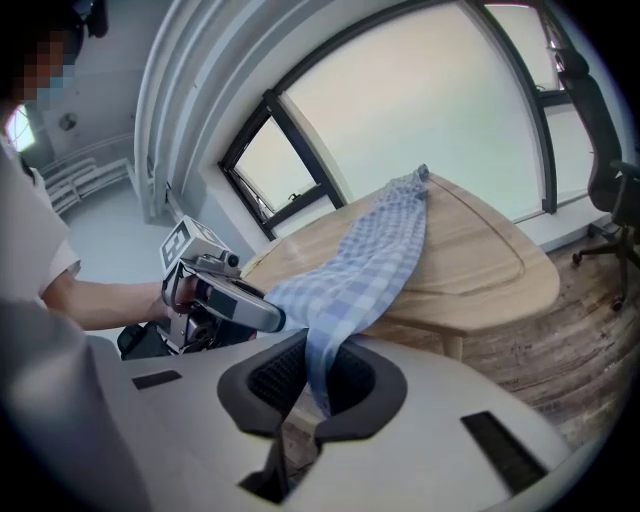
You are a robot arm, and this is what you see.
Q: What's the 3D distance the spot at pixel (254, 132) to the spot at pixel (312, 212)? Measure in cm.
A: Around 89.0 centimetres.
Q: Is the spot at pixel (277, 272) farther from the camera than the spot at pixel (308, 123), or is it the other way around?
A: The spot at pixel (308, 123) is further away.
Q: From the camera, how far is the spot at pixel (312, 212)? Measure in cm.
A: About 133.9 centimetres from the camera.
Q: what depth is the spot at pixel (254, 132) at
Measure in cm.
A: Somewhere near 104.8 centimetres.
